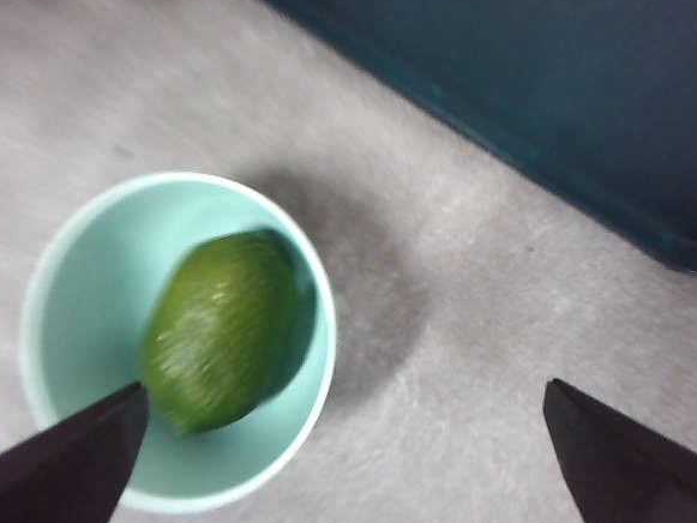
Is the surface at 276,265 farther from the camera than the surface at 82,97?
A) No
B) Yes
A)
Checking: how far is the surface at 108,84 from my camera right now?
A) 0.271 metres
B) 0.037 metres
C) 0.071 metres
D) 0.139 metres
A)
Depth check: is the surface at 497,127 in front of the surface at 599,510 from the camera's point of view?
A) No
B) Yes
A)
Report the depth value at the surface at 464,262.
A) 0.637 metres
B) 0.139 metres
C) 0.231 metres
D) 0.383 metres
C)
